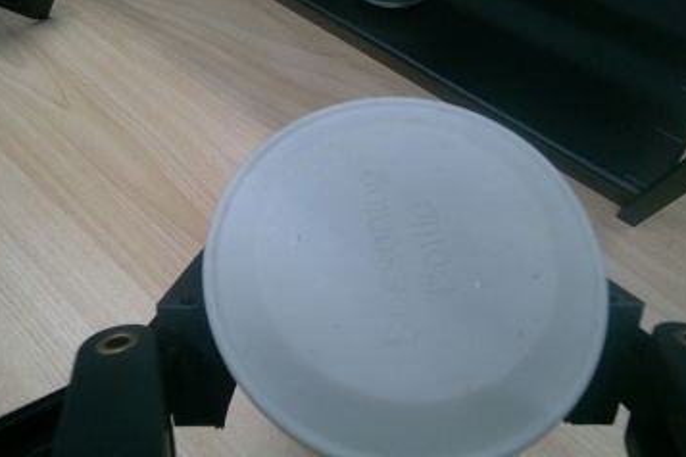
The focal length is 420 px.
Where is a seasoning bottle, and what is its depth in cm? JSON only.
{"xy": [404, 275], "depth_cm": 7.1}
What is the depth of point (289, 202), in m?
0.076
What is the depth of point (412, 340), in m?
0.066
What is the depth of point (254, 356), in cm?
6.5
